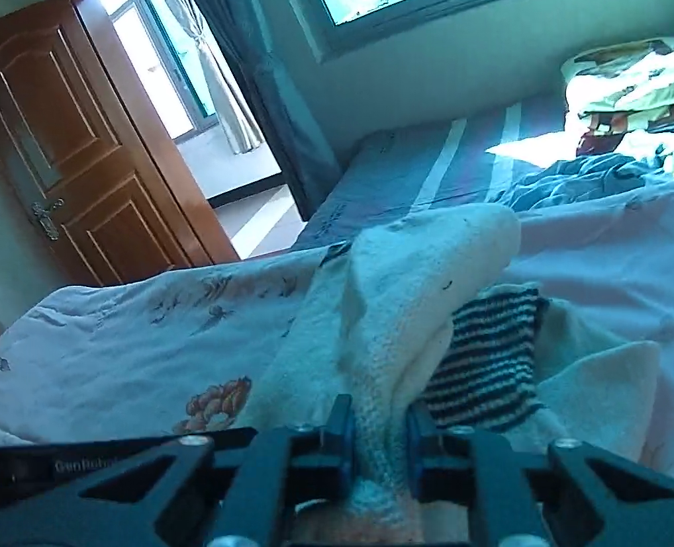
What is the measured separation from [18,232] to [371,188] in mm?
1662

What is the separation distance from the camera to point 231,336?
0.48 meters

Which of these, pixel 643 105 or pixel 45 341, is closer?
pixel 45 341

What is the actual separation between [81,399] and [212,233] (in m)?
2.37

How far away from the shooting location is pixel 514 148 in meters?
1.31

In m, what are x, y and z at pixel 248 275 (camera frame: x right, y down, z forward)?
(-0.101, 0.002, 0.557)

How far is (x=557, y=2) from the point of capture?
1.44 meters

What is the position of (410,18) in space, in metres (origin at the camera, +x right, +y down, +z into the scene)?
(0.263, -0.984, 1.698)

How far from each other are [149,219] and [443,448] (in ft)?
8.58

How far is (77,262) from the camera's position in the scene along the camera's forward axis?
2128 millimetres

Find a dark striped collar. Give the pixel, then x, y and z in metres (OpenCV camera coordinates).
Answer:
(487, 366), at (0.091, 0.056, 0.285)

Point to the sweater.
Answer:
(394, 333)

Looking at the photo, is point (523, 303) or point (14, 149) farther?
point (14, 149)

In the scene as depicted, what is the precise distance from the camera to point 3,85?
5.962 ft

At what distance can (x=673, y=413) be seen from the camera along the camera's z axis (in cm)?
20.5

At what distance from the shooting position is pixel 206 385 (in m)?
0.43

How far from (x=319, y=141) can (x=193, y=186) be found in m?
1.09

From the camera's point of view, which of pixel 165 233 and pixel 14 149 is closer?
pixel 14 149

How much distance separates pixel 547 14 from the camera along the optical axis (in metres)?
1.47

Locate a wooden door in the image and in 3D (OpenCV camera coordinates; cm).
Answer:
(63,141), at (-135.5, -65.7, 210.5)
